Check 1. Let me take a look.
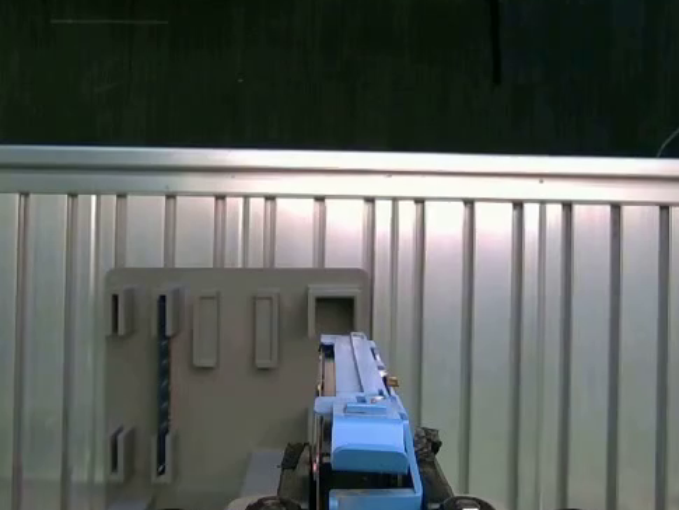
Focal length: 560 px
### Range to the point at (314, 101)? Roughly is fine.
That's 1.2 m.

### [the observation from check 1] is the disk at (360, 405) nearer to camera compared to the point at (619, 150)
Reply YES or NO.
YES.

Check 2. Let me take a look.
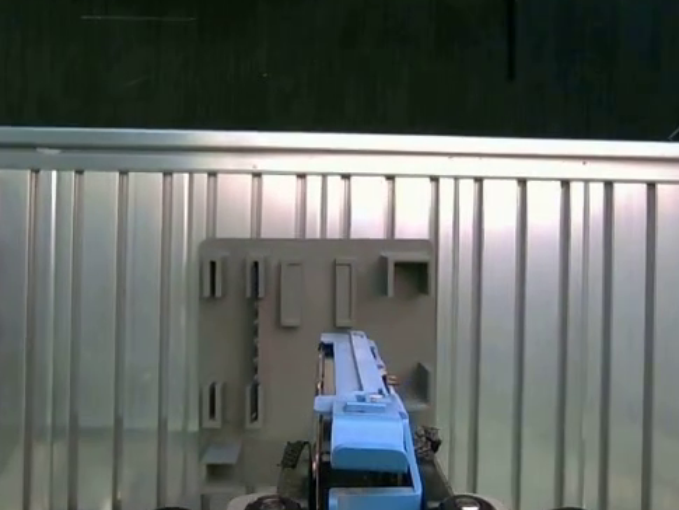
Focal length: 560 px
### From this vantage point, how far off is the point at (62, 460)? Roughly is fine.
Somewhere near 0.5 m.

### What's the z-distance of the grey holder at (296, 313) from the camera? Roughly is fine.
The depth is 0.5 m.

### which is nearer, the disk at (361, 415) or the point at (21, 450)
Going with the disk at (361, 415).

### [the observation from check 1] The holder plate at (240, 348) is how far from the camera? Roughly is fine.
Close to 0.4 m.

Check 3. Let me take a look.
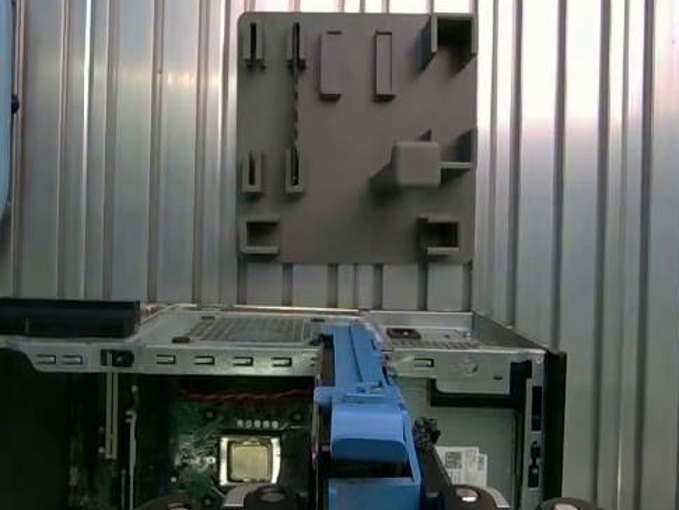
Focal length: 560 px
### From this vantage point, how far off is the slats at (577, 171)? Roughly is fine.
0.5 m.

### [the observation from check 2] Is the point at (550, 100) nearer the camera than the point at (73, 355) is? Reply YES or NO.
NO.

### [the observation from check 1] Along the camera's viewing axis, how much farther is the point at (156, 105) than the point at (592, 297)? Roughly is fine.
Looks like 0.8 m.

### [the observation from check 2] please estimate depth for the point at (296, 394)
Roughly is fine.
Roughly 0.5 m from the viewpoint.

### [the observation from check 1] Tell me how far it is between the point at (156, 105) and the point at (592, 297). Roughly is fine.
About 1.1 m apart.

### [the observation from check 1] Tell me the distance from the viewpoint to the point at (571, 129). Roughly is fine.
Around 1.3 m.

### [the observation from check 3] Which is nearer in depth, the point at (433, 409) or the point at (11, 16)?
The closer one is the point at (433, 409).

